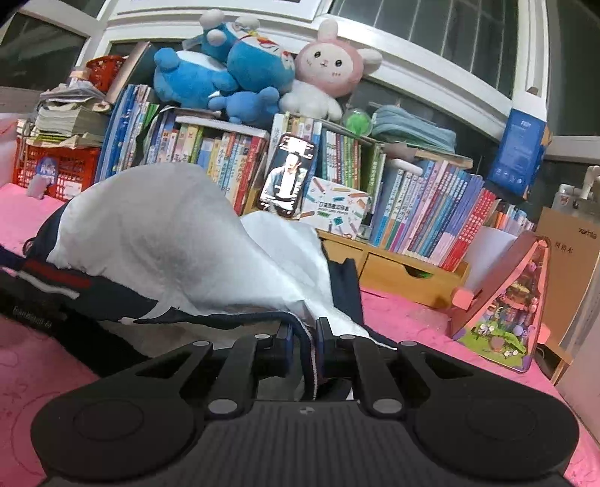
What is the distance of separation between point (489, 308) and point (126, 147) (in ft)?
2.573

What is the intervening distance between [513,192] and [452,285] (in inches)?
10.62

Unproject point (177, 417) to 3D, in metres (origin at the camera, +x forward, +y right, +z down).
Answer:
(0.050, -0.028, 0.035)

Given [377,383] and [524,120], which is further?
[524,120]

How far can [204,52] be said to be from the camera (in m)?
0.484

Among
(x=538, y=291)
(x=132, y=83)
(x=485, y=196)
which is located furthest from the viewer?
(x=485, y=196)

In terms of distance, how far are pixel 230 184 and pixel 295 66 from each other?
325mm

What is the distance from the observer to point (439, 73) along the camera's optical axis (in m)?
0.591

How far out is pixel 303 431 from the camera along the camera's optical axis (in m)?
0.050

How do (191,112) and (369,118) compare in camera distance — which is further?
(369,118)

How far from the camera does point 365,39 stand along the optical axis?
563 mm

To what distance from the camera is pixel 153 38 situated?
1.873 feet

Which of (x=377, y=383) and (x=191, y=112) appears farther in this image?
(x=191, y=112)

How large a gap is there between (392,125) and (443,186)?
0.580ft

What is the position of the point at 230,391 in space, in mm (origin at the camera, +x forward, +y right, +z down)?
(62, -19, 33)

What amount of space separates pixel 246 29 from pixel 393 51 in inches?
15.03

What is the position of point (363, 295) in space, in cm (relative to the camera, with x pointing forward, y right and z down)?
(53.0, 10.9, 7.3)

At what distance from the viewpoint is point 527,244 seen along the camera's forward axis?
1.260ft

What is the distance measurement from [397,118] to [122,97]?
24.21 inches

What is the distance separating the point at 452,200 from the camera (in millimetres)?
566

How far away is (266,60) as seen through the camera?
18.32 inches

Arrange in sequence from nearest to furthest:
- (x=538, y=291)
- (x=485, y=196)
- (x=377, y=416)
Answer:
(x=377, y=416)
(x=538, y=291)
(x=485, y=196)

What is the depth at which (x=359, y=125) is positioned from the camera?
1.944 feet
